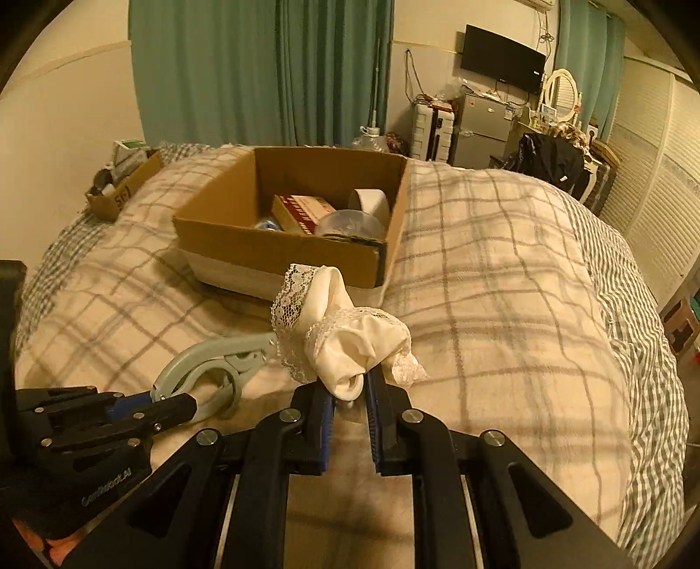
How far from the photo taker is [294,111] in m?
1.941

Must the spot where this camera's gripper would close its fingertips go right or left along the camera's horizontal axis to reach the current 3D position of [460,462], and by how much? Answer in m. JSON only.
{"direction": "right", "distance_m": 0.032}

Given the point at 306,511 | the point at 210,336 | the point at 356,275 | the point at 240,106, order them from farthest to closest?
the point at 240,106
the point at 210,336
the point at 356,275
the point at 306,511

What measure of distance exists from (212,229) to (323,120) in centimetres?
232.0

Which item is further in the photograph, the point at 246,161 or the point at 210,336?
the point at 246,161

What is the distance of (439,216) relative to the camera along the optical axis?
1.159 ft

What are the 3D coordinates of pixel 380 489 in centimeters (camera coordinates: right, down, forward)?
(1.4, 8.9, 9.9)

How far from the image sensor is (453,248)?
0.983 feet

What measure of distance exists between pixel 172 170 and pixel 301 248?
1.374 ft

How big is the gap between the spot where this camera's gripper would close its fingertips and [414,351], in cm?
6.5

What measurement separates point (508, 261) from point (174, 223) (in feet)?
1.146

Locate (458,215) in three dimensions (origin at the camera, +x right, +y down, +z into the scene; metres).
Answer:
(0.150, -0.108, 0.341)

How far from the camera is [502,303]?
0.652 feet

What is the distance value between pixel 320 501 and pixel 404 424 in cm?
6.9

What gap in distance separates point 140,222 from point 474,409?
45.4 cm

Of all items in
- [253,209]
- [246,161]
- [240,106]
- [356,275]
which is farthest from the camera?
[240,106]

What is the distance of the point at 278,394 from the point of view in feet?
0.650

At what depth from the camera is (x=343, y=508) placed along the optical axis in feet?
0.309

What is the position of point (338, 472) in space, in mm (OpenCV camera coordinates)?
(-5, 87, 111)

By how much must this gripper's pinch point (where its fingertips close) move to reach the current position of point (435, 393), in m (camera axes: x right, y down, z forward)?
(0.047, 0.020, 0.010)

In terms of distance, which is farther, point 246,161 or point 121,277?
point 246,161

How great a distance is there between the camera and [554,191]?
1.121 ft

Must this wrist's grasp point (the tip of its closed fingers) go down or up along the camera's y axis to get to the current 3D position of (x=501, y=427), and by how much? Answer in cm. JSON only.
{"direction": "down", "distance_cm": 3.0}

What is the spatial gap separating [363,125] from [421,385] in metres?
2.403

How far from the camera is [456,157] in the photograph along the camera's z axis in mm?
1700

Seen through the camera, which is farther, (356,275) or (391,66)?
(391,66)

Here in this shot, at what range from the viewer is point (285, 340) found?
4.54 inches
